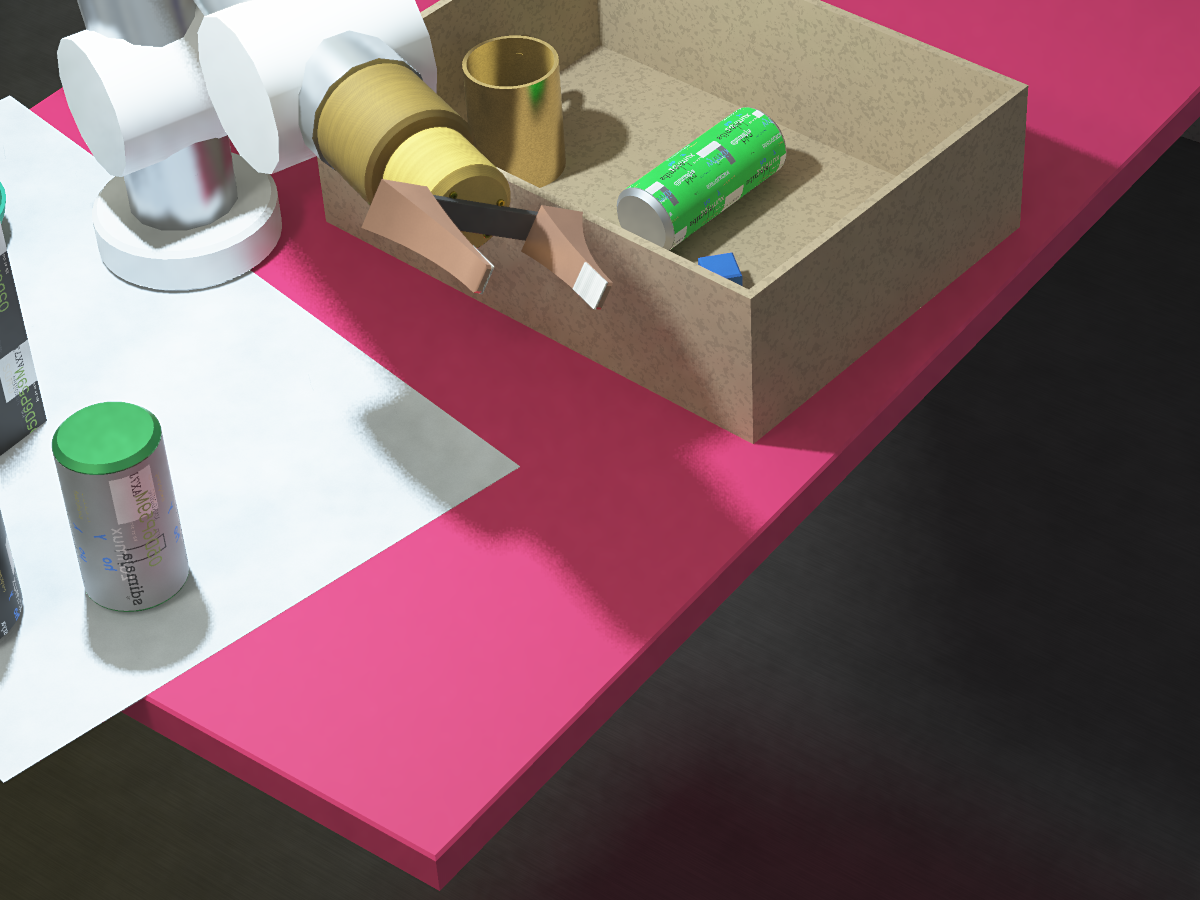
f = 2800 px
[request] Which one is less deep in the scene, the can seen at [121, 505] or the mug seen at [517, 106]?
[reply] can
[request] Out of the surface at [1110, 72] and the surface at [321, 601], which is closer in?
[reply] surface at [321, 601]
[request] Tell me the distance from the viewpoint to the surface at [217, 127]. Answer in metres.
[reply] 1.93
[request] Compute the depth of the surface at [796, 191] in camera coordinates. Answer in metres.
[reply] 2.03
